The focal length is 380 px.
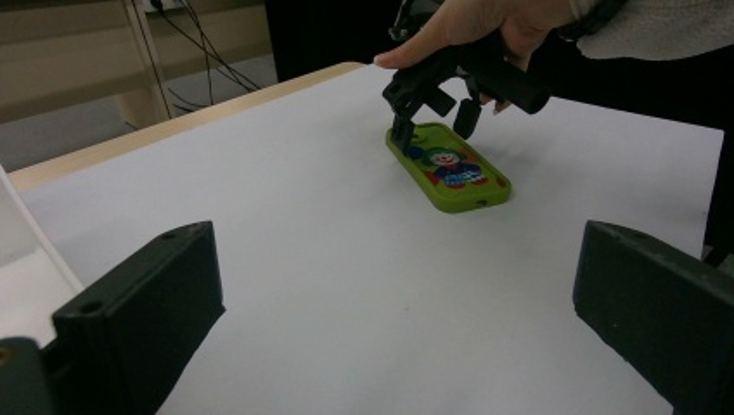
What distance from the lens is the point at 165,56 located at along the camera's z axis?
1.571 m

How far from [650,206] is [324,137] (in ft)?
1.105

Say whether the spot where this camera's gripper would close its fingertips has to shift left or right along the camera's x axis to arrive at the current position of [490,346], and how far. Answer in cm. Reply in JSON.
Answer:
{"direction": "right", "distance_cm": 6.6}

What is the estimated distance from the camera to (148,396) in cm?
6.8

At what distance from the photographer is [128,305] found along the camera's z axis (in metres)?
0.063

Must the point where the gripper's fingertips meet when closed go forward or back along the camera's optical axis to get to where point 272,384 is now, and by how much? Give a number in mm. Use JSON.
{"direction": "forward", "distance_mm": 90}

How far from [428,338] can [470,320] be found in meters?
0.031

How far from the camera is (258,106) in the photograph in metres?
0.520

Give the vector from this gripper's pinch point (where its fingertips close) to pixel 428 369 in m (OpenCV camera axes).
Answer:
(0.026, 0.084, 0.098)

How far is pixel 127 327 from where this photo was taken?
0.204 feet

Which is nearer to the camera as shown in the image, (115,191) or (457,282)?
(457,282)

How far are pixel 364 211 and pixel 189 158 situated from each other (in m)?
0.211

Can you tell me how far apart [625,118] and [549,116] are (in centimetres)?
9.9

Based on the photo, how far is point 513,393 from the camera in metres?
0.201

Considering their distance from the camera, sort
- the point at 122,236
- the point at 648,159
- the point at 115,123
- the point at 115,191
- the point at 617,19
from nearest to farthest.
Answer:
the point at 617,19 → the point at 122,236 → the point at 115,191 → the point at 648,159 → the point at 115,123

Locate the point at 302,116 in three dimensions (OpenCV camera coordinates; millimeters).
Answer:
(-84, -120, 494)

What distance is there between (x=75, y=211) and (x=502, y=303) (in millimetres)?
360

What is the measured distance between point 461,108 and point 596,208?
0.534ft

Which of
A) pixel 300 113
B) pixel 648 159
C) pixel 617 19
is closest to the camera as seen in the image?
pixel 617 19

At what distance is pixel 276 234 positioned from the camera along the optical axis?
306 millimetres

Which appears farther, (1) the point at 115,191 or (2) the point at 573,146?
(2) the point at 573,146

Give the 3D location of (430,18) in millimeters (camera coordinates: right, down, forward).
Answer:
(58, -172, 338)

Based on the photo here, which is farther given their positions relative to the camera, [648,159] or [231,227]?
[648,159]

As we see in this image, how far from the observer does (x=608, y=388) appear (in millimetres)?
204

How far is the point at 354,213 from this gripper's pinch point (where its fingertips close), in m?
0.216

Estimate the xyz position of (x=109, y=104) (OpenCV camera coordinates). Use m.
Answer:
(-1.524, -0.618, 2.216)

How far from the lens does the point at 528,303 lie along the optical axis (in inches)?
9.89
